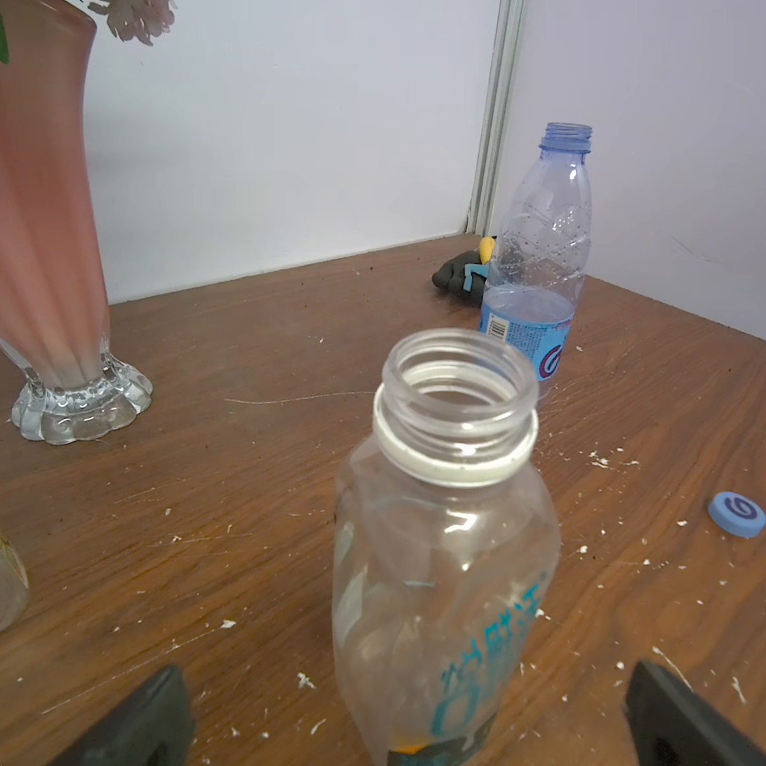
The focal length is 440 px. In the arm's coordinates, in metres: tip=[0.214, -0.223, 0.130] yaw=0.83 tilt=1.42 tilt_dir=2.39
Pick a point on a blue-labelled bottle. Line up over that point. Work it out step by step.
Blue-labelled bottle: at (535, 266)
Going straight down, the gripper lands: below the picture
Error right in the picture ≈ 0.094 m
Error up in the picture ≈ 0.258 m
Picture right, in the arm's axes = (cos(yaw), sin(yaw)) = (cos(0.83), sin(0.83)) = (0.675, 0.738)
Picture up, in the arm's axes = (-sin(yaw), cos(yaw)) = (-0.738, 0.675)
Move = error right × picture right + error up × picture up = 0.094 × (0.675, 0.738) + 0.258 × (-0.738, 0.675) = (-0.127, 0.244) m
Goal = tip + move = (0.214, -0.223) + (-0.127, 0.244) = (0.087, 0.021) m
Distance to move = √((-0.127)² + 0.244²) = 0.275 m
Already lined up (within 0.02 m)? 0.275 ≥ 0.02, so no
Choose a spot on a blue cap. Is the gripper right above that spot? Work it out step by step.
Blue cap: at (736, 515)
Going straight down, the gripper lands: below the picture
Error right in the picture ≈ 0.234 m
Error up in the picture ≈ 0.160 m
Picture right, in the arm's axes = (cos(yaw), sin(yaw)) = (cos(0.83), sin(0.83)) = (0.675, 0.738)
Picture up, in the arm's axes = (-sin(yaw), cos(yaw)) = (-0.738, 0.675)
Move = error right × picture right + error up × picture up = 0.234 × (0.675, 0.738) + 0.160 × (-0.738, 0.675) = (0.040, 0.281) m
Goal = tip + move = (0.214, -0.223) + (0.040, 0.281) = (0.254, 0.058) m
Distance to move = √(0.040² + 0.281²) = 0.284 m
Lined up (within 0.02 m)? 0.284 ≥ 0.02, so no
